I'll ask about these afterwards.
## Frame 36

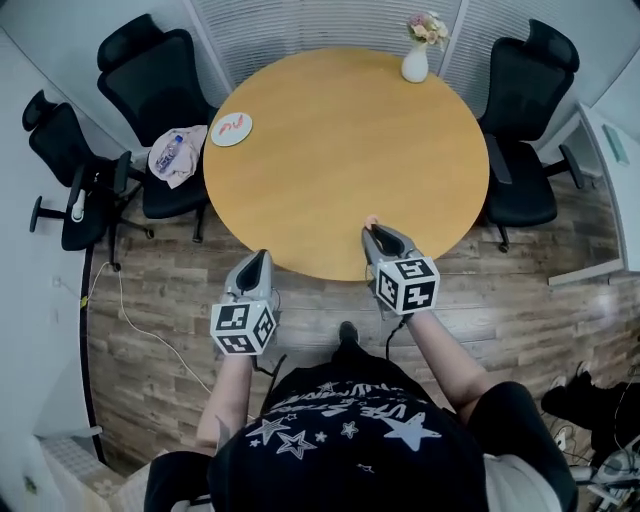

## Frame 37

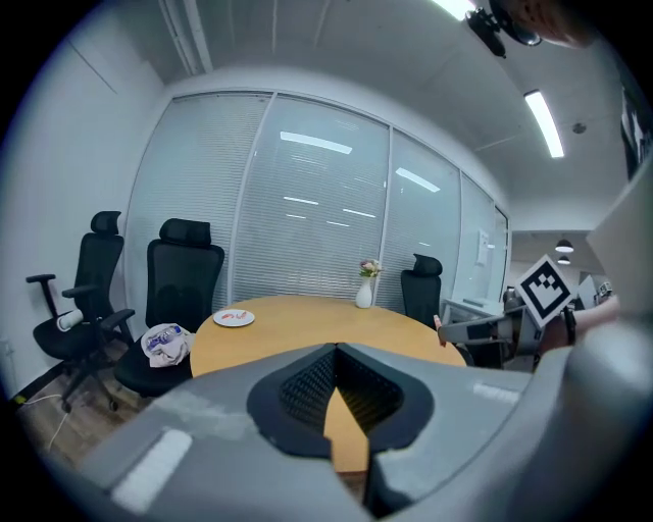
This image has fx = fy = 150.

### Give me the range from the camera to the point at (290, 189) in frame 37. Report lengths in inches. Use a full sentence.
From where the picture was taken, the point at (290, 189) in frame 37 is about 39 inches away.

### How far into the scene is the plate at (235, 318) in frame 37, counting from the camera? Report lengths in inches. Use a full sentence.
Looking through the camera, the plate at (235, 318) in frame 37 is about 20 inches away.

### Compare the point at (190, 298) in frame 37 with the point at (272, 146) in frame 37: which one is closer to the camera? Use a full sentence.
Comparing the point at (190, 298) in frame 37 and the point at (272, 146) in frame 37, the smaller distance from the camera belongs to the point at (190, 298) in frame 37.

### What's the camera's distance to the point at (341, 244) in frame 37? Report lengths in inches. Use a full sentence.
The depth of the point at (341, 244) in frame 37 is 44 inches.

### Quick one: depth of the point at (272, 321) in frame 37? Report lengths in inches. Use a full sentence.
The distance from the camera to the point at (272, 321) in frame 37 is 22 inches.

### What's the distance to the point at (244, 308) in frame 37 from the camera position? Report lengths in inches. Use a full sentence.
The point at (244, 308) in frame 37 is at a depth of 25 inches.

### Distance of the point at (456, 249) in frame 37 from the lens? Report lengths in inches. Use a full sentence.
Seen from the camera, the point at (456, 249) in frame 37 lies at a depth of 57 inches.

